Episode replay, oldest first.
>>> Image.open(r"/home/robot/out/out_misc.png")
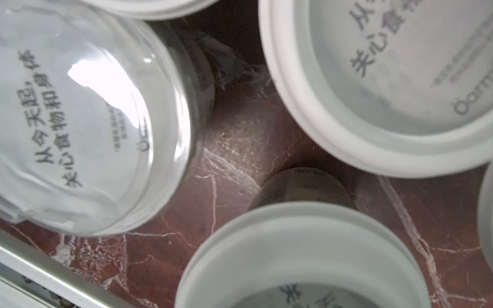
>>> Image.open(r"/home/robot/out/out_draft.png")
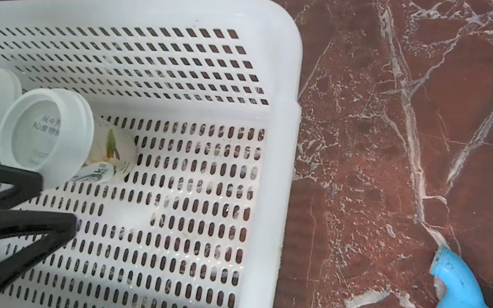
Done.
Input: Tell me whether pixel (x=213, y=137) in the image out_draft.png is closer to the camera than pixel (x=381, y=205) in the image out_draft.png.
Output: No.
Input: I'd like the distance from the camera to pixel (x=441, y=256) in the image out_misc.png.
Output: 159 millimeters.
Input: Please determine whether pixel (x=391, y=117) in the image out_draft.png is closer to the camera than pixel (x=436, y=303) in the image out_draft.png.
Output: No.
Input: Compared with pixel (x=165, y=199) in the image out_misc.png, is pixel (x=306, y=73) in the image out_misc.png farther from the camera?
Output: No.
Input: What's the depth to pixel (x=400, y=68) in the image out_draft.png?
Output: 274 millimeters.
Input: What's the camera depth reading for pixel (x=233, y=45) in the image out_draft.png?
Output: 250 millimeters.
